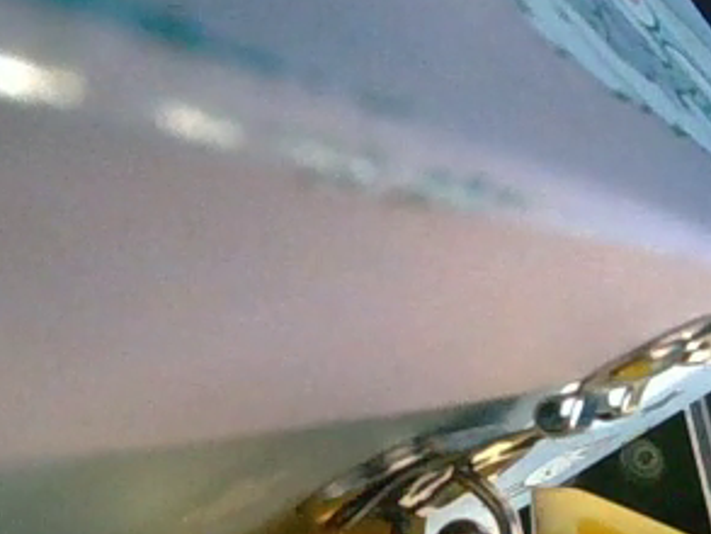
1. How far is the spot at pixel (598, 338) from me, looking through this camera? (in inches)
2.9 inches from the camera.
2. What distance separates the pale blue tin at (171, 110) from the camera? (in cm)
3.5 centimetres from the camera.
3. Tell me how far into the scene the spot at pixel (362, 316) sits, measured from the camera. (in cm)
5.3 centimetres, roughly.
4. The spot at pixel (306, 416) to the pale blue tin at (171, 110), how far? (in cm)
Straight line: 3.0 centimetres.
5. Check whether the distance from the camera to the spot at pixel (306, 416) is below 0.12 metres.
Yes
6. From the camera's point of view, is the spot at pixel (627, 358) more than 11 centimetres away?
No
